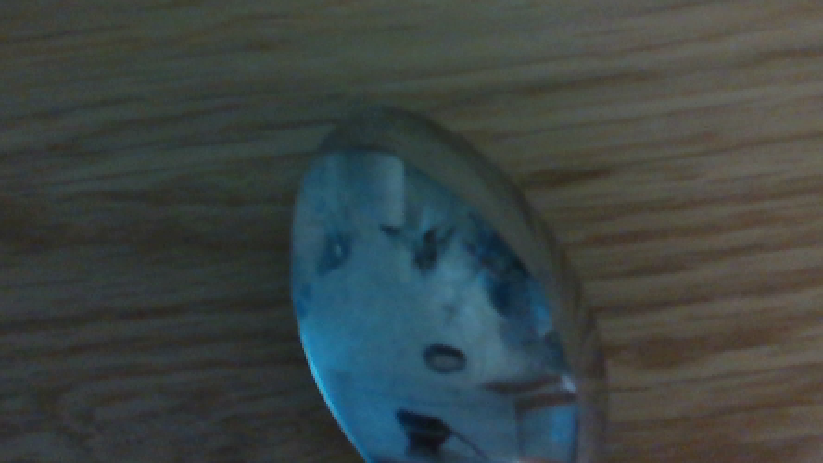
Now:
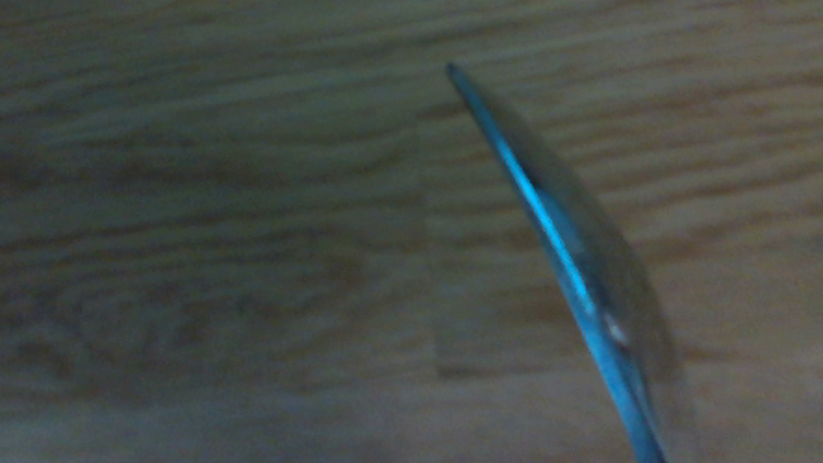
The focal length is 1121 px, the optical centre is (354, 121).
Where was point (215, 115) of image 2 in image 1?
[271, 169]
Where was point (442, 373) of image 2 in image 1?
out of view
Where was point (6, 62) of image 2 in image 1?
[13, 87]
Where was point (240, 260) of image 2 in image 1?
[294, 352]
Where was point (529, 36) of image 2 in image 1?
[660, 94]
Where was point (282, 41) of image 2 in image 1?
[357, 82]
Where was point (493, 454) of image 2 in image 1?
out of view
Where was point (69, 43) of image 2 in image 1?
[93, 69]
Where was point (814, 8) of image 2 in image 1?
out of view
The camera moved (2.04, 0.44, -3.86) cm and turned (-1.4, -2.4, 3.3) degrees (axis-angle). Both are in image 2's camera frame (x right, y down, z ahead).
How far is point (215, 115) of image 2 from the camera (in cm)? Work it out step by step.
Same point in image 1: (271, 169)
Lens distortion: small
Without the rotation = (271, 169) rotated by (1.4, 2.4, -3.3) degrees = (320, 145)
Shift in x = 320 - 215 = 105 px
Pixels from centre = 320 - 354 = -34 px
Depth = (focal length × move right - pixels from centre × move ahead) / shift = (1121 × 2.04 - (-34) × (-3.86)) / 105 = (2286.84 - 131.24) / 105 = 2155.6 / 105 = 20.5 cm
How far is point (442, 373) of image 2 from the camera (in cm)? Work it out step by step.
Same point in image 1: out of view, so can't triangulate
Depth by eye ≈ 19.3 cm
